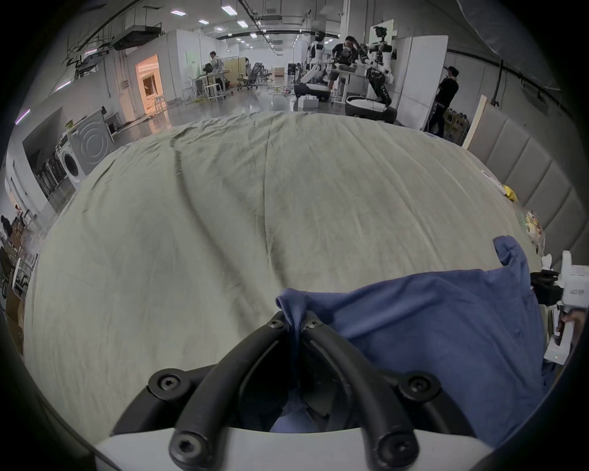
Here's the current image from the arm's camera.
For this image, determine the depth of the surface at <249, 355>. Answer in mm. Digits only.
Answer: 62
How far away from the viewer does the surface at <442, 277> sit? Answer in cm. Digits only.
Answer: 15.0
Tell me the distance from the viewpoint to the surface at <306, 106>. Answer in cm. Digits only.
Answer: 232.0
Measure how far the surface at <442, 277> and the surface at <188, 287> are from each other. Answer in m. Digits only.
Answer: 0.275
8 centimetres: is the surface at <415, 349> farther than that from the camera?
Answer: yes
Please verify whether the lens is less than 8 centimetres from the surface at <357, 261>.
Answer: no
